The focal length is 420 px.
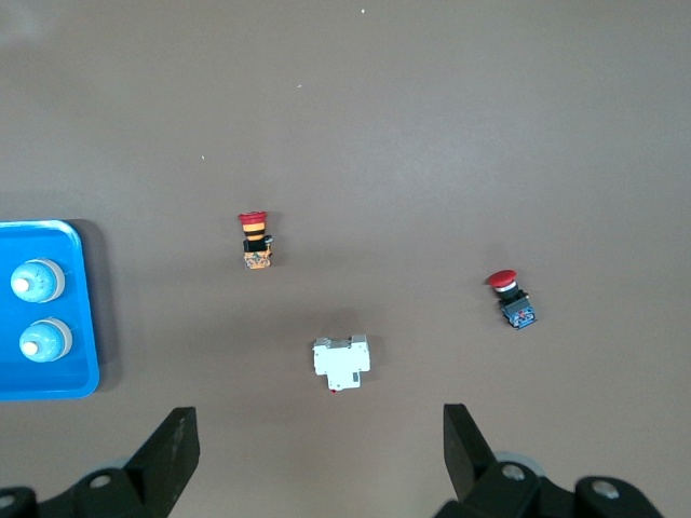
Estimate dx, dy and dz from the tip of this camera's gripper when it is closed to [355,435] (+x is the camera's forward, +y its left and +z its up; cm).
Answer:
(47.4, -2.3, -20.8)

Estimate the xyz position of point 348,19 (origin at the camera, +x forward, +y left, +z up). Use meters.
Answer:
(0.552, -0.001, 0.320)

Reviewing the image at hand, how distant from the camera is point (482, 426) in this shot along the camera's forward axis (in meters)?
0.63

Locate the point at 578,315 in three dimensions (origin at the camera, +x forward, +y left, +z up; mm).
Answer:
(598, -332, -79)

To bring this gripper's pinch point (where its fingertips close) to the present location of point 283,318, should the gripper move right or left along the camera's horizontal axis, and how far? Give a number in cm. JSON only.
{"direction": "left", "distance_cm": 8.4}

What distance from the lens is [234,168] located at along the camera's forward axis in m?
0.59

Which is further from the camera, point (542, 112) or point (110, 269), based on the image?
point (110, 269)

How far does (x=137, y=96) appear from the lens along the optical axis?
576 millimetres

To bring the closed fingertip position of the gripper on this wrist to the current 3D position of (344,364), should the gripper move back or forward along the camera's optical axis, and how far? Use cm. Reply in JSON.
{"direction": "forward", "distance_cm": 42.1}

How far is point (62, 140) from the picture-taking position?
0.59m

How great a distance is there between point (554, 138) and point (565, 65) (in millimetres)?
95

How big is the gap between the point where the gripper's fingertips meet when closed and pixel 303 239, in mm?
446

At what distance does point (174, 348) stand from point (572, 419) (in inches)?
23.96

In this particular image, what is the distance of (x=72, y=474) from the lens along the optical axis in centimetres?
66.5

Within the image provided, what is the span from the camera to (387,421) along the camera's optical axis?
633 millimetres

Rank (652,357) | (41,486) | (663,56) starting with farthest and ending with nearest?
1. (41,486)
2. (652,357)
3. (663,56)

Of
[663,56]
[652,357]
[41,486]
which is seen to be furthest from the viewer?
[41,486]

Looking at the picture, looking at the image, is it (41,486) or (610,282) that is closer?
(610,282)

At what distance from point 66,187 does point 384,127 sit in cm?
46.4

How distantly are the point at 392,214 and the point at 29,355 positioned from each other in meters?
0.56

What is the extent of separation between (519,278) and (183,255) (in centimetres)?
48.6

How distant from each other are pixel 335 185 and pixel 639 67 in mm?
430

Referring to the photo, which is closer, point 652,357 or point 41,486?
point 652,357

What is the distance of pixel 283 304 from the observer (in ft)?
2.01

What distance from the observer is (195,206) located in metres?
0.60

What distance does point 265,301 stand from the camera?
2.010 ft

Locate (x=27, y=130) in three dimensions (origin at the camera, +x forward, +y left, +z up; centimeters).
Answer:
(58.7, 45.4, 18.5)
